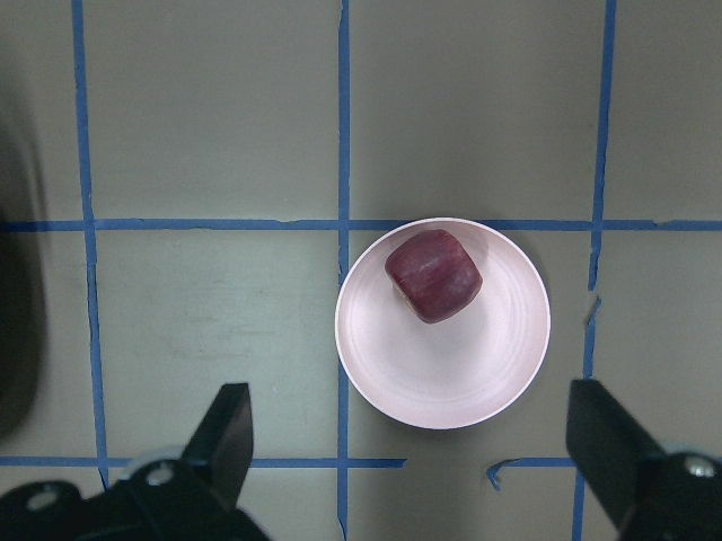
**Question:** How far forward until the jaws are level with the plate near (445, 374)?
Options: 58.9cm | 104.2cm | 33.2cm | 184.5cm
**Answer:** 33.2cm

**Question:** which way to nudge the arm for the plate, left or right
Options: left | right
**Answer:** right

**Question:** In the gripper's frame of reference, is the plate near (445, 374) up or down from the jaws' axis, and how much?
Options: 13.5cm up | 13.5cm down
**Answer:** 13.5cm down

